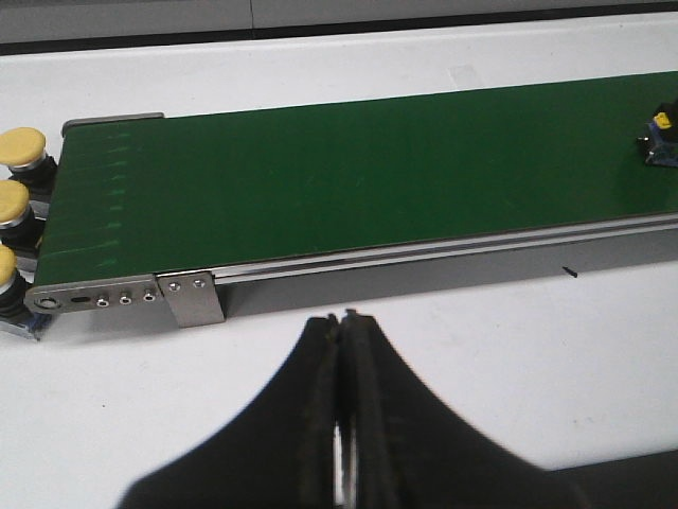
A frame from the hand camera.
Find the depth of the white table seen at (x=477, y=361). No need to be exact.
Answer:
0.38 m
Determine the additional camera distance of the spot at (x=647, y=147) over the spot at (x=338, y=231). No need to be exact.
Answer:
0.05 m
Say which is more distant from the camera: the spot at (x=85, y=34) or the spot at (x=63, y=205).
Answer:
the spot at (x=85, y=34)
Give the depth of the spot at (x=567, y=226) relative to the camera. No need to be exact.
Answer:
0.37 m
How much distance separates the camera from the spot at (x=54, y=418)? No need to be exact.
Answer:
0.35 m
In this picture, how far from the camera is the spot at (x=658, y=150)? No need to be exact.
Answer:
0.40 m
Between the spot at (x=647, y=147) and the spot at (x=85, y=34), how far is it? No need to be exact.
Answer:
0.57 m
